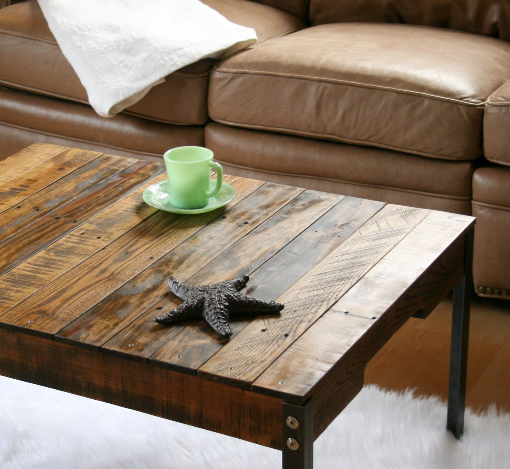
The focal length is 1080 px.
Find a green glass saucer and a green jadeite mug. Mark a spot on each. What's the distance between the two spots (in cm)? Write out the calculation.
Green glass saucer: pixel (164, 203), depth ≈ 177.9 cm
Green jadeite mug: pixel (191, 176), depth ≈ 174.3 cm
Gap in the image plane ≈ 6.3 cm
Depth gap = 177.9 - 174.3 = 3.6 cm
Total distance = sqrt(gap in the image plane^2 + depth gap^2) = sqrt(6.3^2 + 3.6^2) = 7.3 cm
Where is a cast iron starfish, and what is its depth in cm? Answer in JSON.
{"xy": [215, 302], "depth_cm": 144.6}
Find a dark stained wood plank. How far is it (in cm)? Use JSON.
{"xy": [176, 267], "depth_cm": 159.9}
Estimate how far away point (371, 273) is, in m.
1.57
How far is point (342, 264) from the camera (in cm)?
159.3
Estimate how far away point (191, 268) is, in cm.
159.4
